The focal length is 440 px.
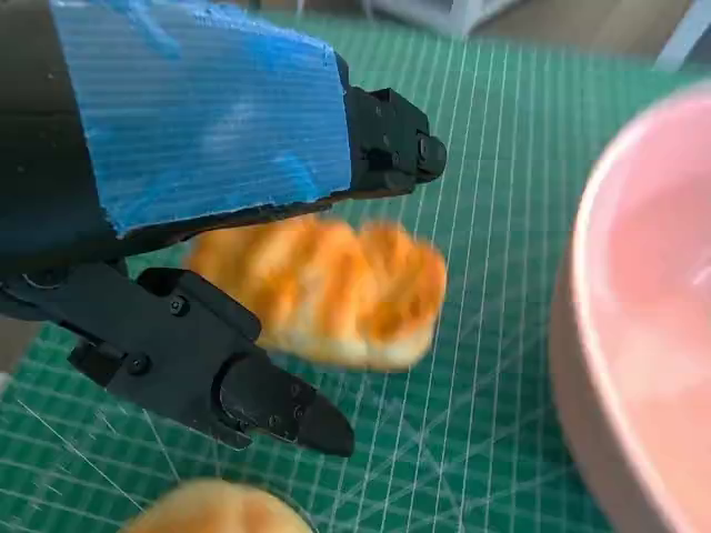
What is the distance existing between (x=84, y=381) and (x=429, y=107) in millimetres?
246

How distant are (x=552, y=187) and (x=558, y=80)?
97mm

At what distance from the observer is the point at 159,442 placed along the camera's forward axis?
181 millimetres

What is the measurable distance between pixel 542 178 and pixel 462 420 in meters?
0.148

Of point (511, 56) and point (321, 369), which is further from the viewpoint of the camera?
point (511, 56)

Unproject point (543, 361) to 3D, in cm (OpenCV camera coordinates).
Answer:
(8.6, 4.2, 19.7)

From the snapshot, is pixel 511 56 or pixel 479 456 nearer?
pixel 479 456

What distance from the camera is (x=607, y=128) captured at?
0.885 ft

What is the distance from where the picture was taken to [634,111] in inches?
10.92

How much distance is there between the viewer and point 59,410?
189 mm

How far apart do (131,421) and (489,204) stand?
206 mm

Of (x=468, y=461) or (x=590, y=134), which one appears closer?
(x=468, y=461)

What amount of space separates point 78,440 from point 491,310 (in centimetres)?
19.2

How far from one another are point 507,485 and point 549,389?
46 millimetres

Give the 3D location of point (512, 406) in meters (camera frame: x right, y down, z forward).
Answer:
(0.068, 0.059, 0.187)

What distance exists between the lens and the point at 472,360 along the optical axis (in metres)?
0.198

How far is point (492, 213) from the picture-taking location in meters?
0.238

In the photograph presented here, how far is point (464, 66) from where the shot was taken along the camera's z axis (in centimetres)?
30.2

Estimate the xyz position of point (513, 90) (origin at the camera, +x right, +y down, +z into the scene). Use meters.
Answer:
(0.106, -0.119, 0.289)

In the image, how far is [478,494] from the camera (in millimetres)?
171

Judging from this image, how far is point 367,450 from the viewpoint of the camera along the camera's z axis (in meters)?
0.179
